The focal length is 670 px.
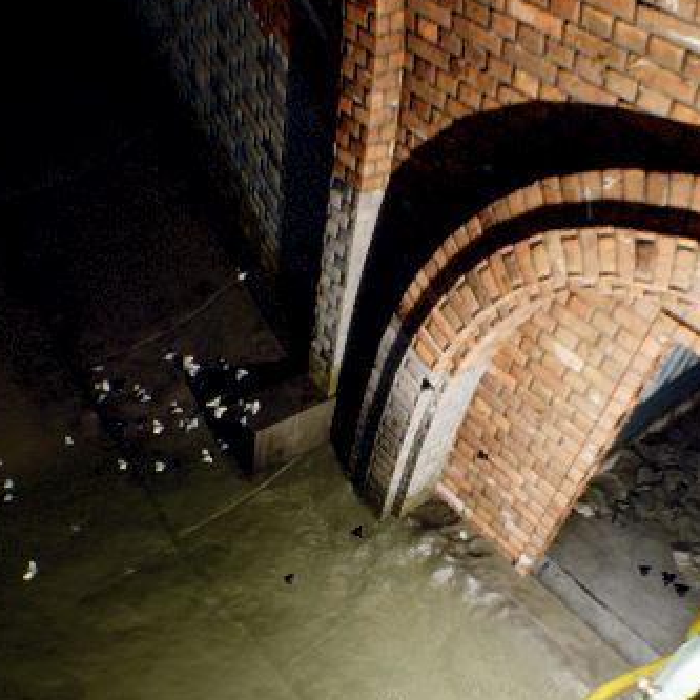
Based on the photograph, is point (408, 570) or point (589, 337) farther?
point (408, 570)

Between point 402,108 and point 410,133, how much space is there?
0.43 feet

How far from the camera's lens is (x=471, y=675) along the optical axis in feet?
13.2

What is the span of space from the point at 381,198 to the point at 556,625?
295 centimetres

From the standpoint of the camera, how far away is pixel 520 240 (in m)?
3.18

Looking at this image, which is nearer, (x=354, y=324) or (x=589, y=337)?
(x=589, y=337)

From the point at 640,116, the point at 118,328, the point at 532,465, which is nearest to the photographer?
the point at 640,116

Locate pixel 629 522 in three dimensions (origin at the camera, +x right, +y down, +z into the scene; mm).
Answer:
(2244, 1384, 5059)

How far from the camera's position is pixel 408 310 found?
3965 mm

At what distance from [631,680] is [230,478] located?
10.3 feet

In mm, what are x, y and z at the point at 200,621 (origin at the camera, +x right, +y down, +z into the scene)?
(-1001, 1833, 4362)

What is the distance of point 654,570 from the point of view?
15.4 feet

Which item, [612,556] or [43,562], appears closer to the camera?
[43,562]

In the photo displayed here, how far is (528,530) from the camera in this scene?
14.2ft

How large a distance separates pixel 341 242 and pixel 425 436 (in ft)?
4.28

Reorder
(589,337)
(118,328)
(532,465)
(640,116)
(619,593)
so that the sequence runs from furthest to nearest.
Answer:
(118,328)
(619,593)
(532,465)
(589,337)
(640,116)

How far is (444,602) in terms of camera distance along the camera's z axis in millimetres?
4341

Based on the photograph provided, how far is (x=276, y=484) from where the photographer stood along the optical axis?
512 cm

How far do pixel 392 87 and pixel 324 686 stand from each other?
11.4 ft

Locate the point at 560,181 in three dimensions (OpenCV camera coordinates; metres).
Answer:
(0.92, -0.70, 3.01)

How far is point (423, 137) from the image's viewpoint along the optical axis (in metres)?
3.85

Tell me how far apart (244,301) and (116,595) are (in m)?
2.41

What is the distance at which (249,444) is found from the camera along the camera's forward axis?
15.6 ft
